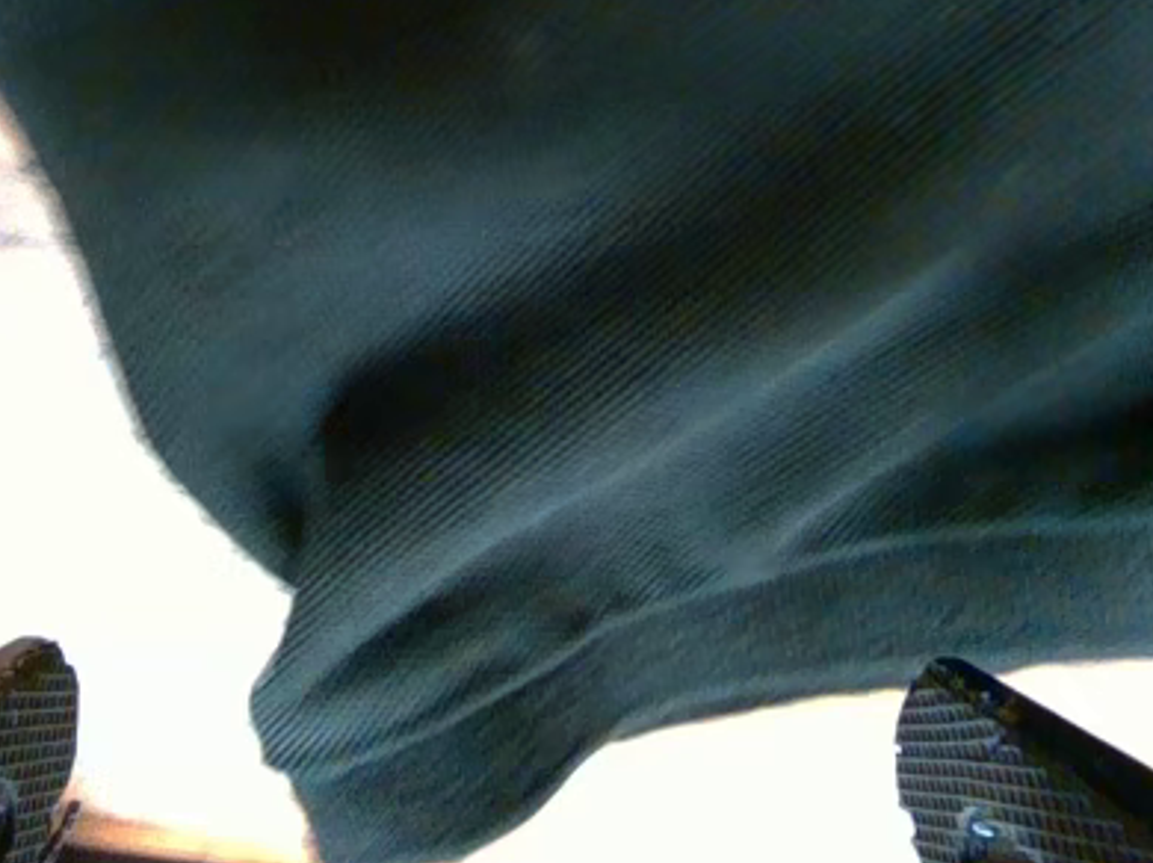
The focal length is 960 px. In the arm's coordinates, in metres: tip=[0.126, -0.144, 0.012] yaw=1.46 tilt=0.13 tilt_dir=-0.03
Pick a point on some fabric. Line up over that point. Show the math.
Fabric: at (749, 205)
Spot straight below the gripper: (486, 609)
Gap right in the image ≈ 0.024 m
Gap up in the image ≈ 0.043 m
Image right, in the arm's axes = (cos(yaw), sin(yaw)) = (cos(1.46), sin(1.46)) = (0.111, 0.994)
Image up, in the arm's axes = (-sin(yaw), cos(yaw)) = (-0.994, 0.111)
Move = gap right × image right + gap up × image up = 0.024 × (0.111, 0.994) + 0.043 × (-0.994, 0.111) = (-0.040, 0.029) m
Goal = tip + move = (0.126, -0.144) + (-0.040, 0.029) = (0.086, -0.115) m
Length of the move = √((-0.040)² + 0.029²) = 0.049 m
Lined up before moving (within 0.02 m)? 0.049 ≥ 0.02, so no
